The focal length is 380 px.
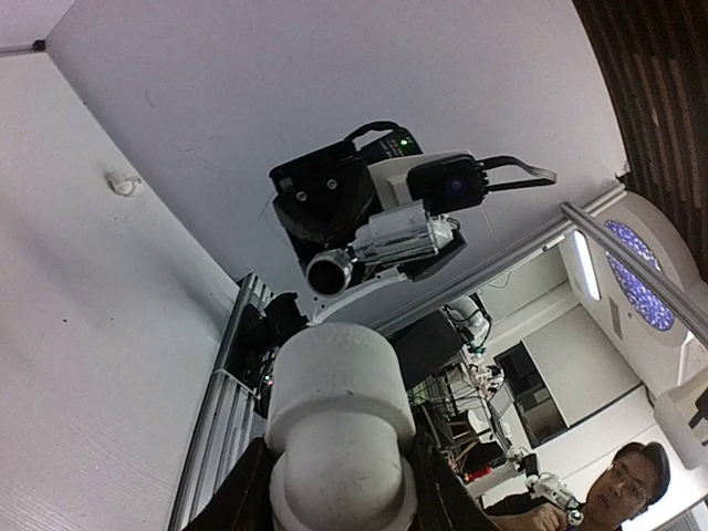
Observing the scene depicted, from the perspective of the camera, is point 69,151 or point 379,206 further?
point 69,151

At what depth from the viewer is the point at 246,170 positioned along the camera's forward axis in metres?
0.737

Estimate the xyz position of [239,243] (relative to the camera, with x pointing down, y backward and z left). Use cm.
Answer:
(-3.4, -81.6, 23.4)

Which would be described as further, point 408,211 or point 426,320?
point 426,320

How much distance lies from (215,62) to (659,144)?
2561 millimetres

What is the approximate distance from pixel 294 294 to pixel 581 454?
4.999 metres

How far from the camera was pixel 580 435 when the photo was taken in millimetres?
3901

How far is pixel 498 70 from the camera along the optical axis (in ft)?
2.108

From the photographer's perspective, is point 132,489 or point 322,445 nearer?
point 322,445

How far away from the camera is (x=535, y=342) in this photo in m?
5.298

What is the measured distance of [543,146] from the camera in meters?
0.719

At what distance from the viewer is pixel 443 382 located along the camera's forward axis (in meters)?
3.574

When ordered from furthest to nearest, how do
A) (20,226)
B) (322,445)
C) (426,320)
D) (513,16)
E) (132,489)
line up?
(426,320)
(513,16)
(20,226)
(132,489)
(322,445)

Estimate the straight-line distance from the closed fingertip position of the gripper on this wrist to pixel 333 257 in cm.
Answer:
12.0

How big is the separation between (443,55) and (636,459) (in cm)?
104.2

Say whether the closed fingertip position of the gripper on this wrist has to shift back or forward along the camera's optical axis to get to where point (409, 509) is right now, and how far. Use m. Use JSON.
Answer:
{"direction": "back", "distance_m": 0.025}

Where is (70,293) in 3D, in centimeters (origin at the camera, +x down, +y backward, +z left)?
(4.7, -41.8, 37.4)

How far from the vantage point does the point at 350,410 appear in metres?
0.078

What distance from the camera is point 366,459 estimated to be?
0.221 ft

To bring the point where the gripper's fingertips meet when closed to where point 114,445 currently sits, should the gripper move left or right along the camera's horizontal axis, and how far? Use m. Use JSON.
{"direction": "left", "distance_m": 0.282}

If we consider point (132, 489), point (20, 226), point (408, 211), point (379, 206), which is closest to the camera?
point (408, 211)

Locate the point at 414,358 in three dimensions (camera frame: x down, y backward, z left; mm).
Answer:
(446, -1625, -310)

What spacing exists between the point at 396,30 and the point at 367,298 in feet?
1.953

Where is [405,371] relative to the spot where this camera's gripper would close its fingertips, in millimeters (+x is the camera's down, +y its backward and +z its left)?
(458, -1557, -275)

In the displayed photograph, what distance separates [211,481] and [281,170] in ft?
1.470

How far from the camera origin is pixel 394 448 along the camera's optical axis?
0.075 meters

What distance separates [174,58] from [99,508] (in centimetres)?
74.8
